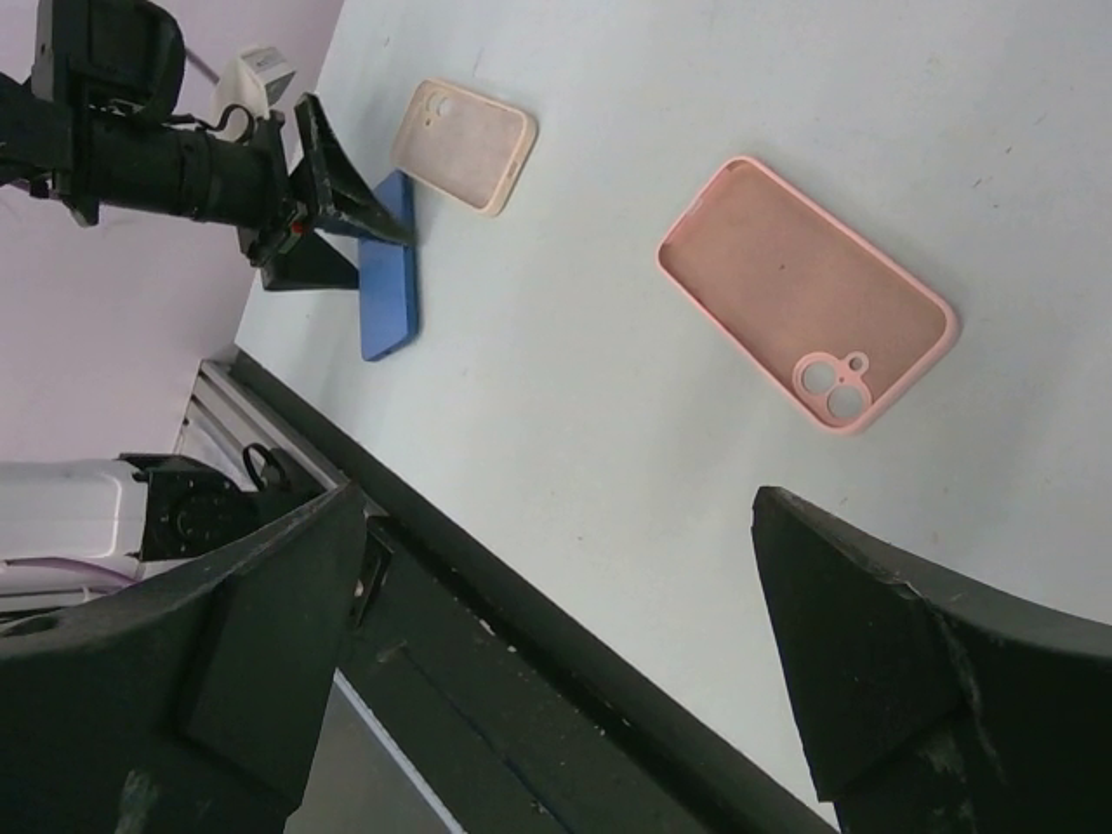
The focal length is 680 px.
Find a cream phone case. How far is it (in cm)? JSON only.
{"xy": [461, 143], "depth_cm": 51.4}
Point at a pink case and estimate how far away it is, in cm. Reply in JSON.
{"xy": [831, 320], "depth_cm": 32.0}
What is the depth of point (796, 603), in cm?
12.2
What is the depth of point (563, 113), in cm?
45.3
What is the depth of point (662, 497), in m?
0.370
